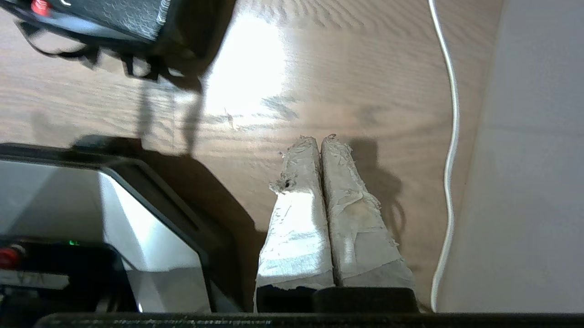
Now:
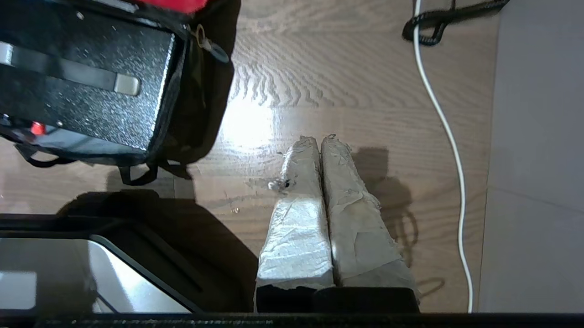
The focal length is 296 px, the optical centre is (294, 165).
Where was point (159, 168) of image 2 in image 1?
[160, 76]
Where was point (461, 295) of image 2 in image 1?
[441, 229]
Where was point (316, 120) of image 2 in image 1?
[322, 43]
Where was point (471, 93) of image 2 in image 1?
[477, 31]
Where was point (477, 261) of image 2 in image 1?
[459, 198]
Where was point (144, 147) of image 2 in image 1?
[151, 36]
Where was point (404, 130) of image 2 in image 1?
[407, 62]
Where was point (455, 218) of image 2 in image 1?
[444, 155]
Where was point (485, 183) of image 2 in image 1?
[477, 123]
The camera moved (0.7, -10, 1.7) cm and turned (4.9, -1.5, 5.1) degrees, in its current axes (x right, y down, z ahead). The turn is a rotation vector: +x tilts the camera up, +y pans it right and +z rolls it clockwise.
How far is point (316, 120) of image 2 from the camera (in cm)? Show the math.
Match in image 1: (322, 43)
Lens distortion: small
Without the rotation = (322, 43) rotated by (-4.9, 1.5, -5.1) degrees = (319, 69)
Disparity in y = 69 − 120 = -51 px
Pixels from centre = 69 − 165 = -96 px
Depth = (focal length × move down − pixels from centre × move ahead) / disparity = (296 × (-10) − (-96) × 1.7) / (-51) = (-2960 − (-163.2)) / (-51) = -2796.8 / (-51) = 54.8 cm
